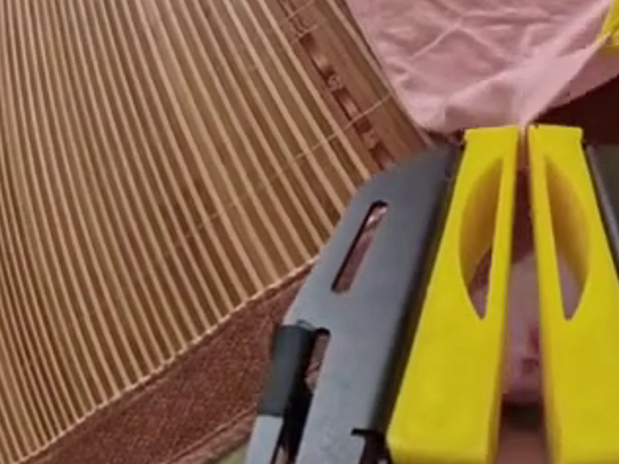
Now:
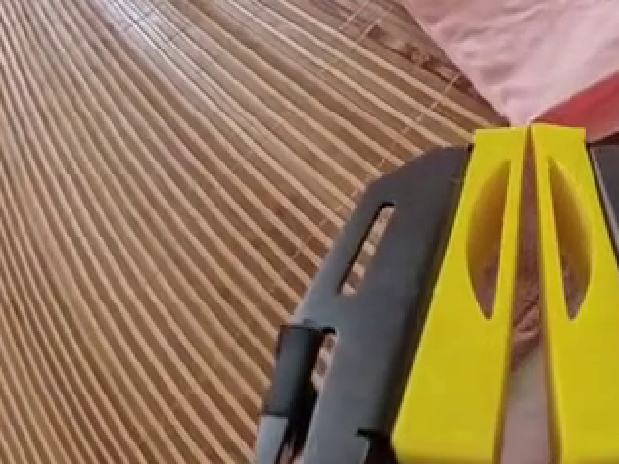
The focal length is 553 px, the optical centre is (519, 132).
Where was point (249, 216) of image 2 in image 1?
[162, 180]
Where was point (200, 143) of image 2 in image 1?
[142, 94]
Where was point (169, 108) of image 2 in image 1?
[127, 47]
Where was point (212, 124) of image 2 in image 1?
[155, 78]
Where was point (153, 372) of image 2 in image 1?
[68, 285]
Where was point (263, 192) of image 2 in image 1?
[176, 163]
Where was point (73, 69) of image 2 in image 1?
out of view
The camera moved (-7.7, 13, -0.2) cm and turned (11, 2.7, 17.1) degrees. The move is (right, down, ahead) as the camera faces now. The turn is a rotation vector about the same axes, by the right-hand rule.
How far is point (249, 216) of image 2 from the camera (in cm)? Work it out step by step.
Match in image 1: (162, 180)
Lens distortion: too large to triangulate
Estimated depth ≈ 33.8 cm
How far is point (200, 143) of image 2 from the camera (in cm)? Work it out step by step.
Match in image 1: (142, 94)
Lens distortion: too large to triangulate
Estimated depth ≈ 37.3 cm
